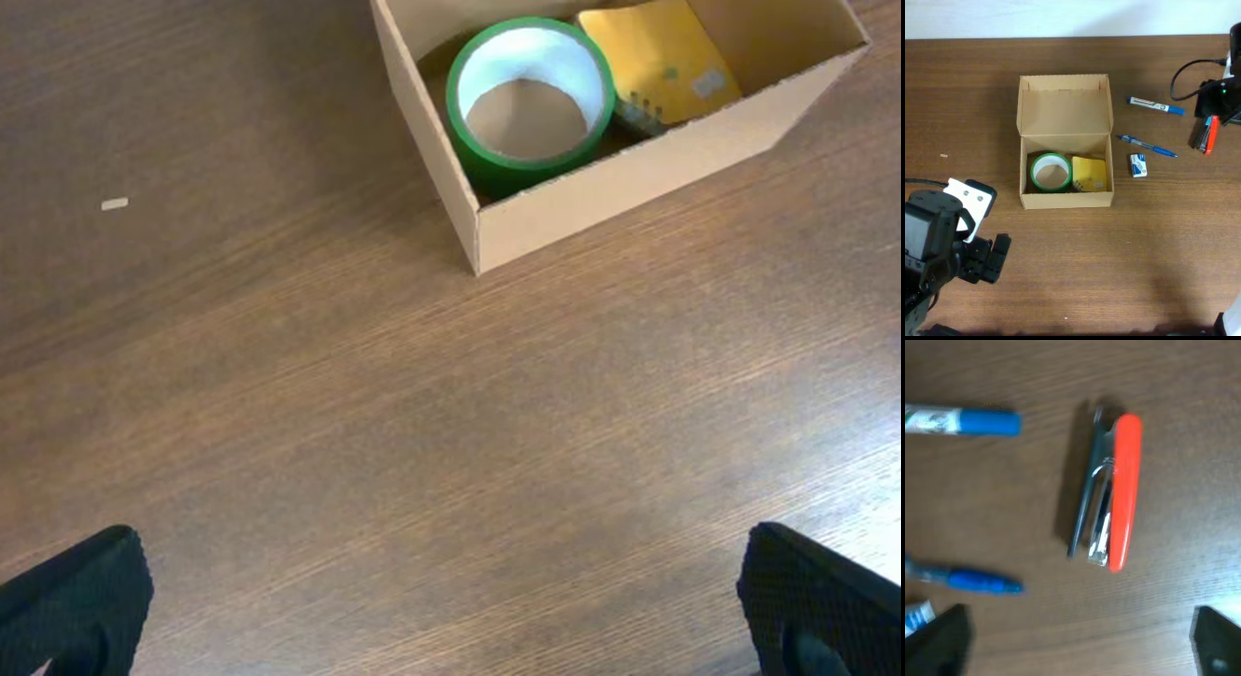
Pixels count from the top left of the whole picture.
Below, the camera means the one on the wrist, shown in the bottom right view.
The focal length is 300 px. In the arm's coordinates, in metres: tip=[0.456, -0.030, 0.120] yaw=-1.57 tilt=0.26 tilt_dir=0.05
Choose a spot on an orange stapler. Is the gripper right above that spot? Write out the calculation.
Orange stapler: pixel (1109, 493)
Spot straight below the gripper: (1086, 527)
Gap right in the picture ≈ 0.015 m
Gap up in the picture ≈ 0.025 m
Picture right, in the arm's axes = (cos(yaw), sin(yaw)) = (cos(-1.57), sin(-1.57)) = (0.001, -1.000)
Picture up, in the arm's axes = (-sin(yaw), cos(yaw)) = (1.000, 0.001)
Move = gap right × picture right + gap up × picture up = 0.015 × (0.001, -1.000) + 0.025 × (1.000, 0.001) = (0.025, -0.015) m
New position = tip + move = (0.456, -0.030) + (0.025, -0.015) = (0.481, -0.045) m
Distance to move = √(0.025² + (-0.015)²) = 0.029 m
Lined up (within 0.02 m)? 0.029 ≥ 0.02, so no
